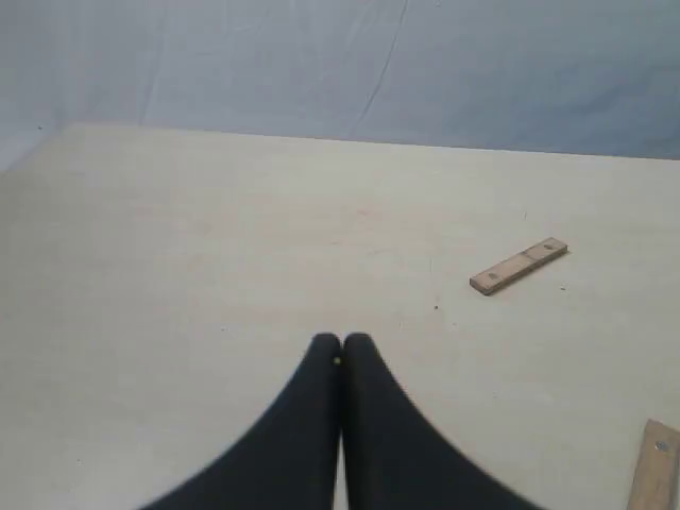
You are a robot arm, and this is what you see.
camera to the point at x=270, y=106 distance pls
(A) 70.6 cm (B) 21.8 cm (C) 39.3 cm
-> A
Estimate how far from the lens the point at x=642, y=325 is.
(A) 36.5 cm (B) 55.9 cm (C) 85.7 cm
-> A
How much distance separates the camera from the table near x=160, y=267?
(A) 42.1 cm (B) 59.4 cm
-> A
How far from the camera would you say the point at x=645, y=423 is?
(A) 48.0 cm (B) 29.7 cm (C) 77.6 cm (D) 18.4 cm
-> B
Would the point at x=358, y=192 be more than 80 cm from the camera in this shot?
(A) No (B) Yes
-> A
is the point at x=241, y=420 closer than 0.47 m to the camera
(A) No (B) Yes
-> B
